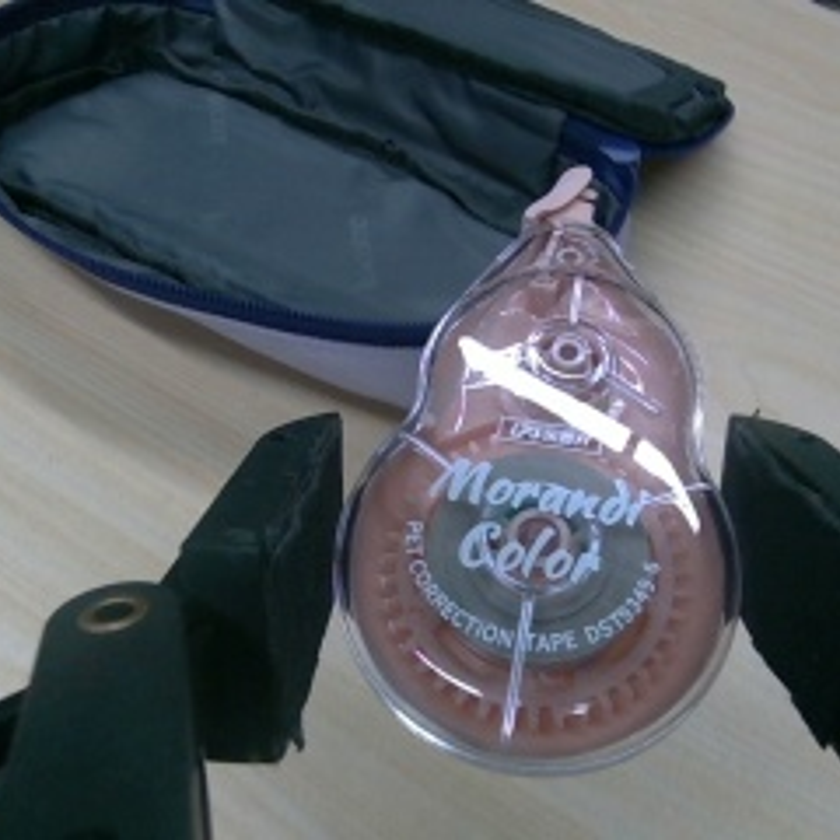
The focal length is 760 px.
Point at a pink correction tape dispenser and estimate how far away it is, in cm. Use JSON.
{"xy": [537, 558], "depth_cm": 8.2}
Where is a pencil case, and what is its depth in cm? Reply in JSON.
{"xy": [281, 159], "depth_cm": 27.9}
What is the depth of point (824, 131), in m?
0.322
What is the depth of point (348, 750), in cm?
18.4
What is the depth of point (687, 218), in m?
0.288
